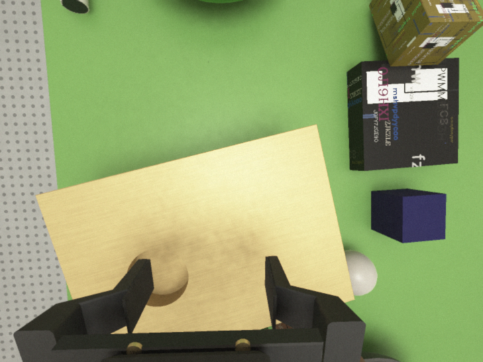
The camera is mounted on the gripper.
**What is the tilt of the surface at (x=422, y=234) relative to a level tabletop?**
Approximately 0°

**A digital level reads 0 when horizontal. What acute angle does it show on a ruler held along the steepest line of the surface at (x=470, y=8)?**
Approximately 21°

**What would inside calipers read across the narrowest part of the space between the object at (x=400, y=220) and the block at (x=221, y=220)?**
Approximately 0.073 m

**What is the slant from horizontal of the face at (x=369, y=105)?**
Approximately 0°

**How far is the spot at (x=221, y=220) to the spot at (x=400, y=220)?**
Approximately 0.174 m

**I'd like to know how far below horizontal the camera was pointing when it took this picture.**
Approximately 83°

